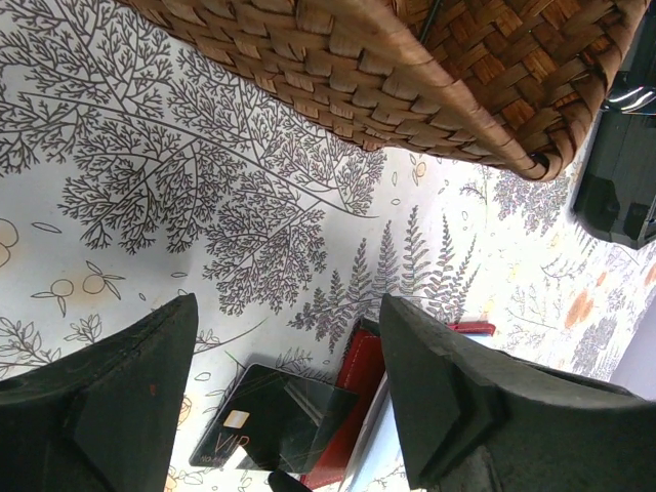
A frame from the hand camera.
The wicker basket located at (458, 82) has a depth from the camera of 8.6 cm.
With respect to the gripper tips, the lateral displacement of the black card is 0.4 cm to the left.
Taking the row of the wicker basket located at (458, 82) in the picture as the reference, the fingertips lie below it.
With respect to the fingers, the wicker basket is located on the right.
